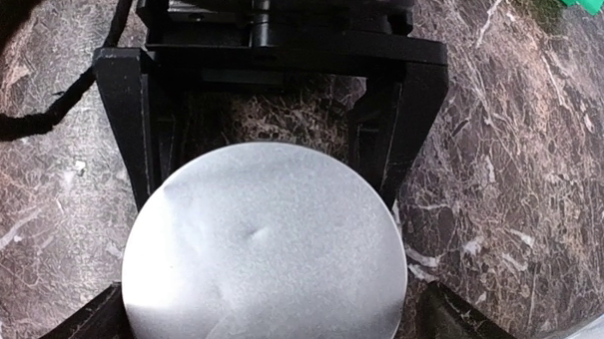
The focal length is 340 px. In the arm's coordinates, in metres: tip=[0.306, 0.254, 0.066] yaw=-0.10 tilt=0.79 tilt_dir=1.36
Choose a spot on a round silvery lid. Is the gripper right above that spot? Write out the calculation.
Round silvery lid: pixel (266, 262)
Spot straight below the gripper: (276, 306)
Error right in the picture ≈ -0.004 m
Error up in the picture ≈ 0.015 m
Picture right, in the arm's axes = (cos(yaw), sin(yaw)) = (cos(-0.10), sin(-0.10)) = (0.995, -0.100)
Picture up, in the arm's axes = (-sin(yaw), cos(yaw)) = (0.100, 0.995)
Move = error right × picture right + error up × picture up = -0.004 × (0.995, -0.100) + 0.015 × (0.100, 0.995) = (-0.002, 0.015) m
Target = tip + move = (0.306, 0.254) + (-0.002, 0.015) = (0.304, 0.269) m
Distance to move = √((-0.002)² + 0.015²) = 0.015 m
Lined up (within 0.02 m)? 0.015 < 0.02, so yes
